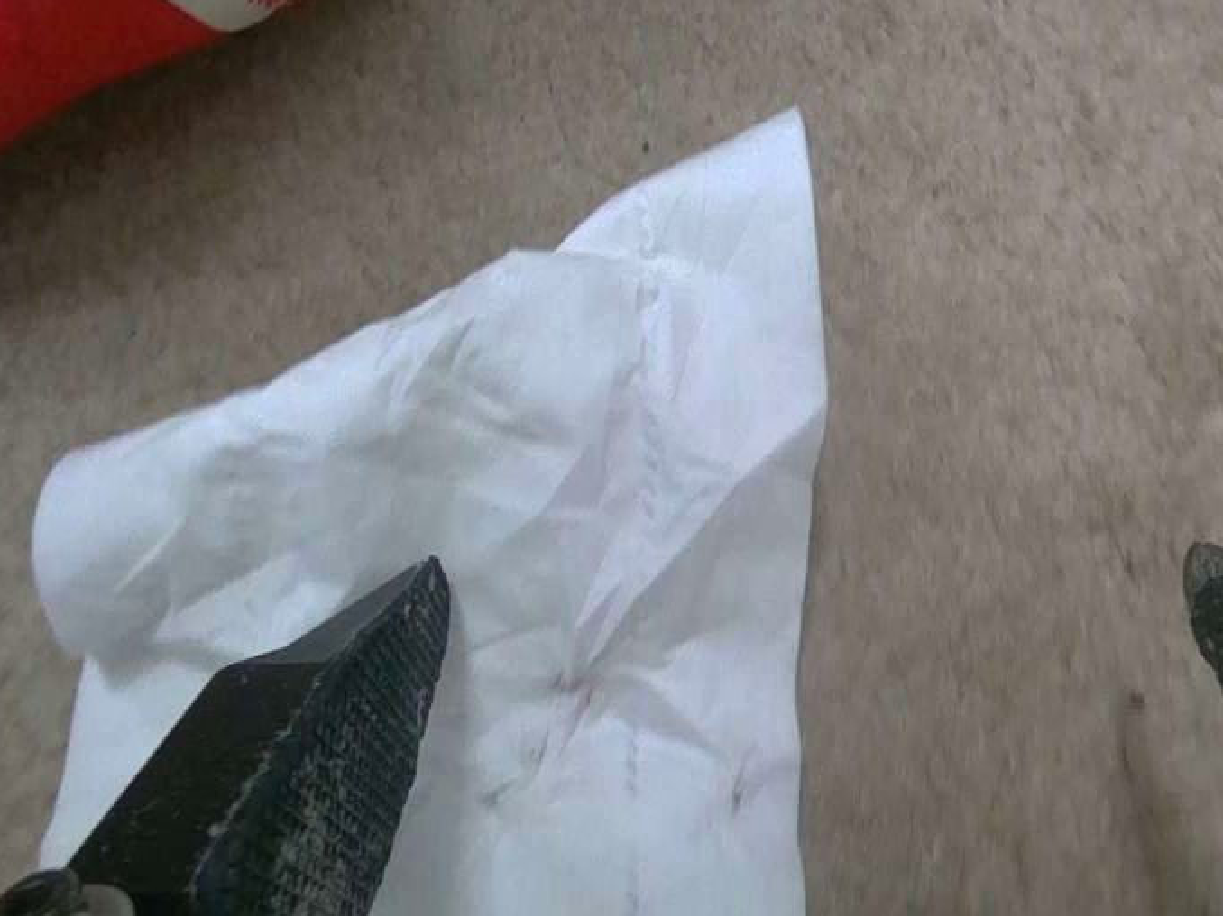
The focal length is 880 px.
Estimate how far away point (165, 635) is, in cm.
12.7
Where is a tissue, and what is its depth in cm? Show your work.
Pixel: (588, 630)
Edges: (45, 616), (802, 592)
Span in the image = √((802 − 45)² + (616 − 592)²) = 757 px
Actual span ≈ 11.0 cm
Distance from the camera = focal length × actual span / span in the image = 880 × 11.0 / 757 = 12.8 cm
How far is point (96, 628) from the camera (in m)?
0.124
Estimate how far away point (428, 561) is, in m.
0.122
